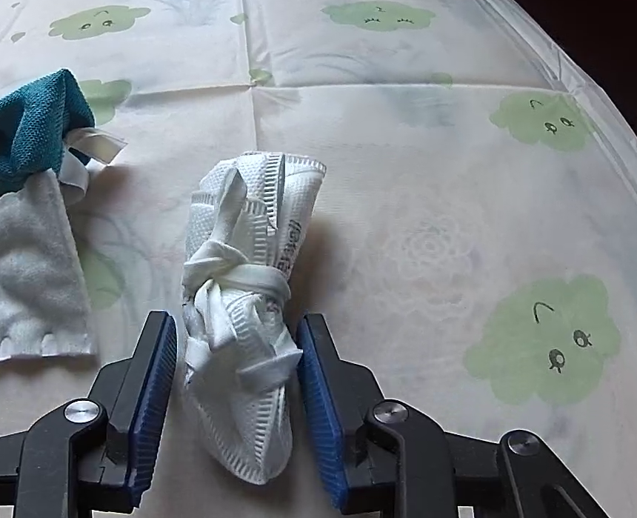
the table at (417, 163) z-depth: 178 millimetres
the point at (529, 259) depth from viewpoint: 156 millimetres
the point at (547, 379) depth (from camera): 130 millimetres
